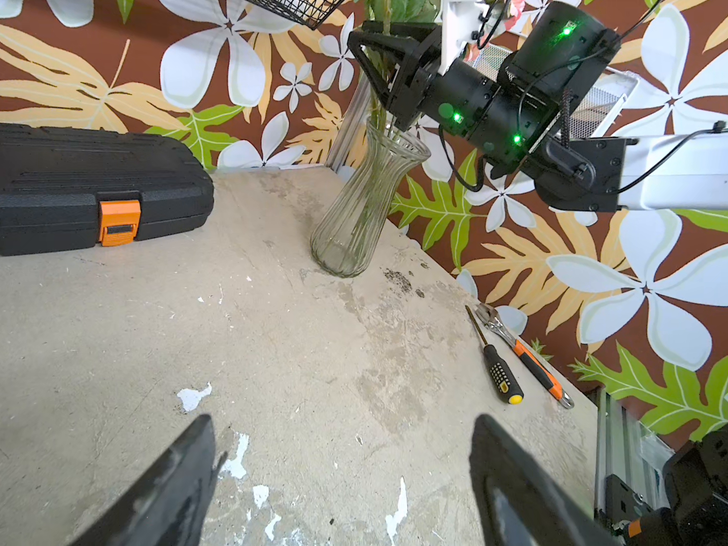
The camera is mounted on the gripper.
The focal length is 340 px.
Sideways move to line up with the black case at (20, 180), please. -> 30.1 centimetres to the left
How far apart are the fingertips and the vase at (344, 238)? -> approx. 41.6 centimetres
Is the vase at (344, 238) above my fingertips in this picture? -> yes
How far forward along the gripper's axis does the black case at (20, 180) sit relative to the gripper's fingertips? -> approx. 24.3 centimetres
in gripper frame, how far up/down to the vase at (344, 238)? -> 13.6 centimetres down
